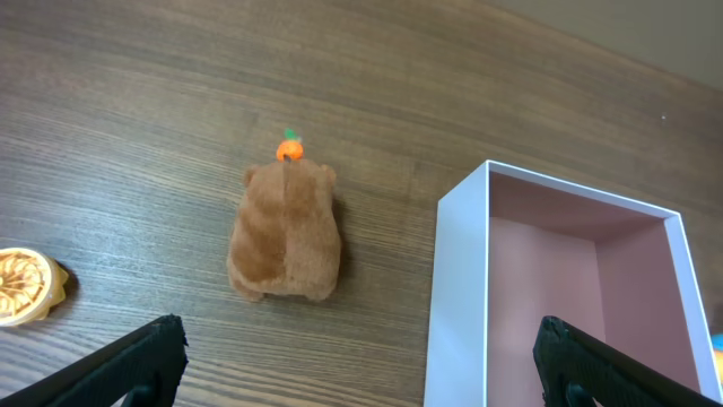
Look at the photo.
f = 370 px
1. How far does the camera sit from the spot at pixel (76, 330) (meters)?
0.259 m
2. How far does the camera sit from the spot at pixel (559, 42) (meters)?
0.516 m
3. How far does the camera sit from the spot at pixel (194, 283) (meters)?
0.289 m
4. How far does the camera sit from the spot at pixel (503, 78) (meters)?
0.461 m
